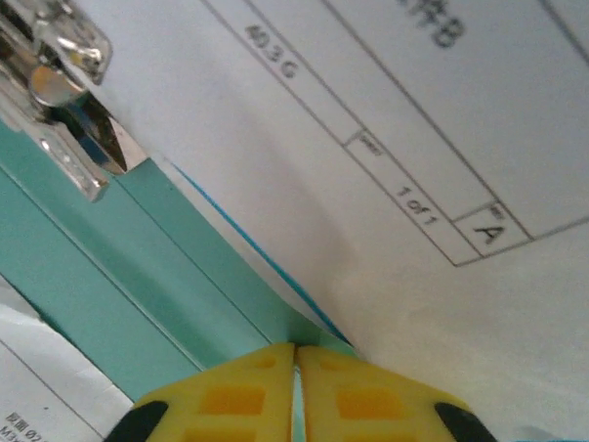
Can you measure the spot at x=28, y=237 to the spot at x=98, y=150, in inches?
1.7 inches
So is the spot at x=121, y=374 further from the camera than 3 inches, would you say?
yes
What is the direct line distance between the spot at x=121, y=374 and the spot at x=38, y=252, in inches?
1.7 inches
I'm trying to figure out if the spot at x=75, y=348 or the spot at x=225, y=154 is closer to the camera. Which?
the spot at x=225, y=154
